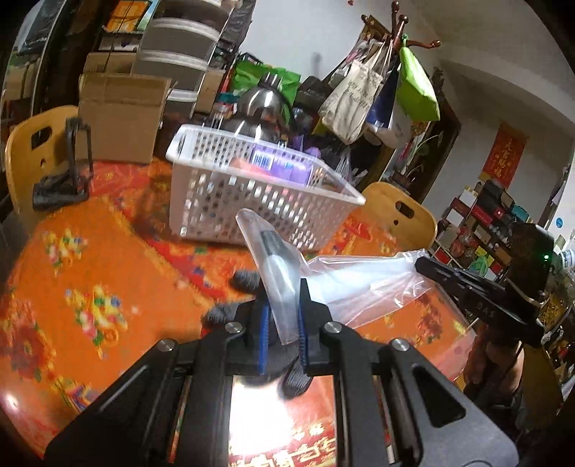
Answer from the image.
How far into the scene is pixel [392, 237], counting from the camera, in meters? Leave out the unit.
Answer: 0.632
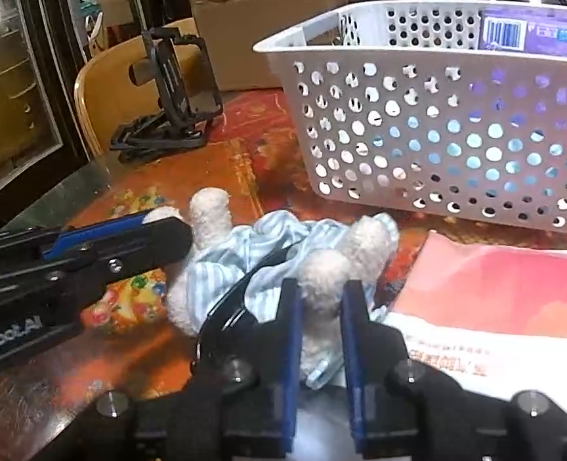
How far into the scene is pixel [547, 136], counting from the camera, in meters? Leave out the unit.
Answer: 0.171
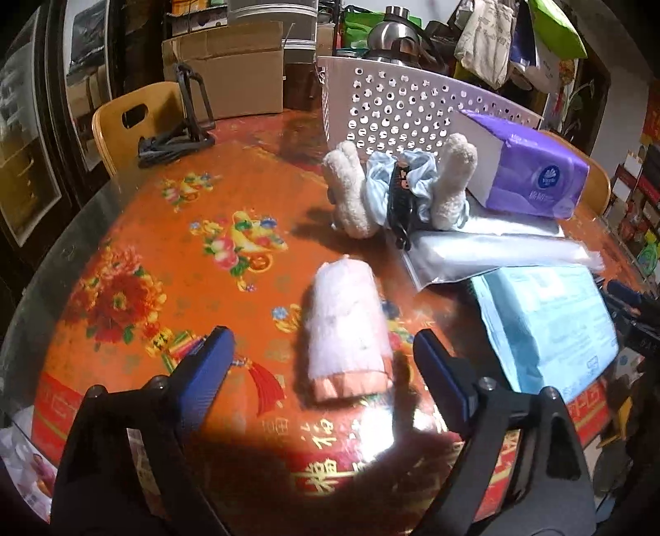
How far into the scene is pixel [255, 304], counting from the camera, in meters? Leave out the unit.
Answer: 0.143
